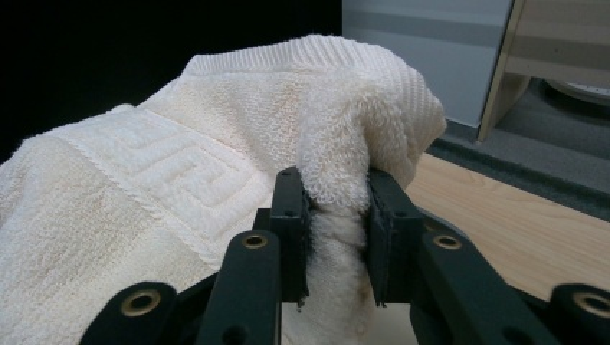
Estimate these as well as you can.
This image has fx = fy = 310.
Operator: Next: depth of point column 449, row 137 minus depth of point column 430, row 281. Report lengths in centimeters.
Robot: 132.2 centimeters.
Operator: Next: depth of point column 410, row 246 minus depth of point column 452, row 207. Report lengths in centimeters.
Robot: -28.0 centimeters.
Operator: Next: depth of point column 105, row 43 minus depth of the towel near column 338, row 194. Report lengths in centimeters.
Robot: 60.4 centimeters.
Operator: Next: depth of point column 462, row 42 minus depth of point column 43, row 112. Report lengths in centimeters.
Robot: 48.9 centimeters.
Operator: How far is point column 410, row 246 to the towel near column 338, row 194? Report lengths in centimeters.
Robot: 2.2 centimeters.
